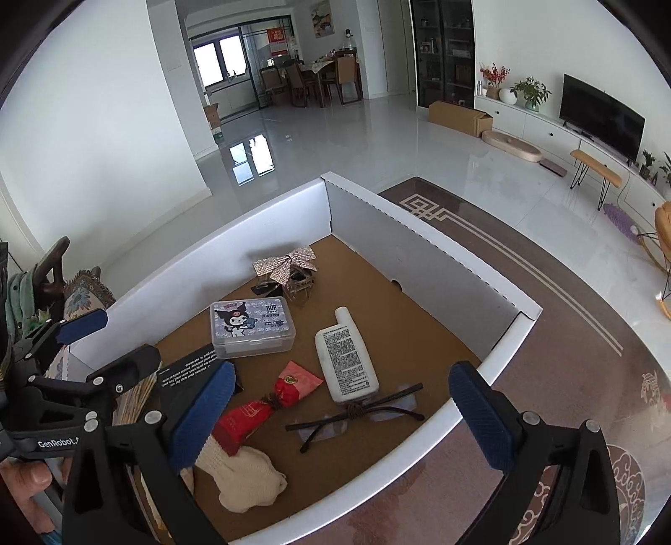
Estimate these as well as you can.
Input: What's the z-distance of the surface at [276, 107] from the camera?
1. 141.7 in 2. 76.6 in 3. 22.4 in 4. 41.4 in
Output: 1
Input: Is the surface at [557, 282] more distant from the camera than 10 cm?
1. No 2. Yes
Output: 2
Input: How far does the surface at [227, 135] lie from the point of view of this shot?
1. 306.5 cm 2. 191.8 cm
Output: 1
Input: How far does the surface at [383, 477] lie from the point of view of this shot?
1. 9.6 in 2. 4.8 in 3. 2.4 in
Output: 2
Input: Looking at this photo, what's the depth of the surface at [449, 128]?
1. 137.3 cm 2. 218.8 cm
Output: 2
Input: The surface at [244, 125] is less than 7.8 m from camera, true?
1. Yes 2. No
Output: 1
